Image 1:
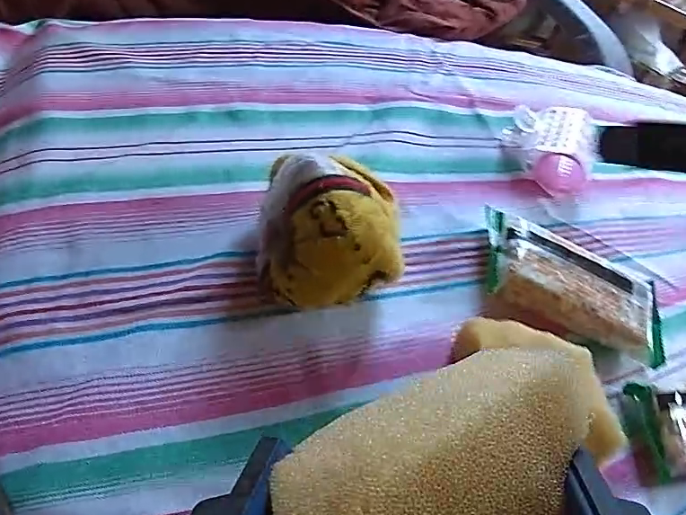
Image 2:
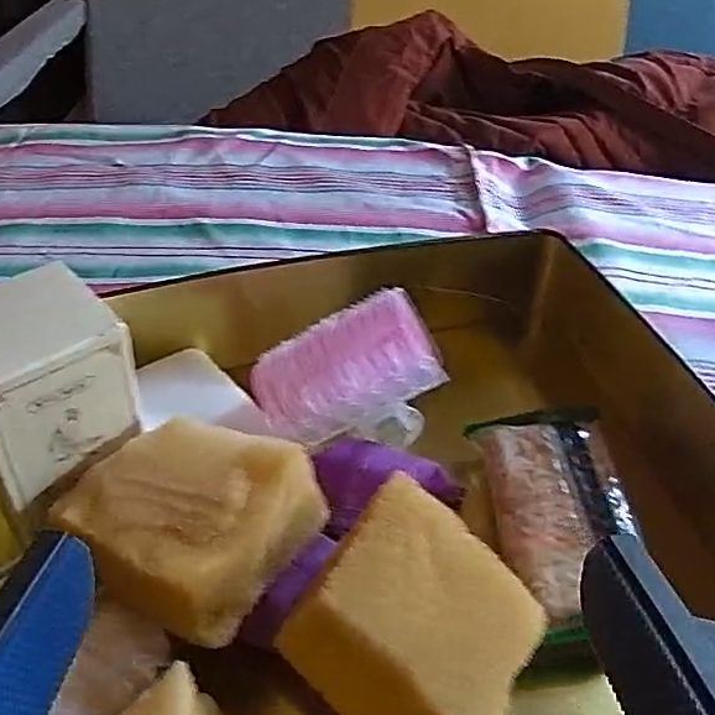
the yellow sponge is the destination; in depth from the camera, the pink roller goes closer
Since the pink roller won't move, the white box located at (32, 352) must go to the right in the image to meet it.
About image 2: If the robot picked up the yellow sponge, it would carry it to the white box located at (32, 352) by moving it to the left in the frame.
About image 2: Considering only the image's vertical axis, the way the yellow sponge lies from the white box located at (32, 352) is down.
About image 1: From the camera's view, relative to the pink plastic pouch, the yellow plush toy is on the left.
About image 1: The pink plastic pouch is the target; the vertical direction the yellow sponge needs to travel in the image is up.
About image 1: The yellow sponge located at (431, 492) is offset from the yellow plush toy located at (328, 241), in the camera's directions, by 4 centimeters right, 6 centimeters down and 10 centimeters back.
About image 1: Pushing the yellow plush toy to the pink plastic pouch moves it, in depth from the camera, farther
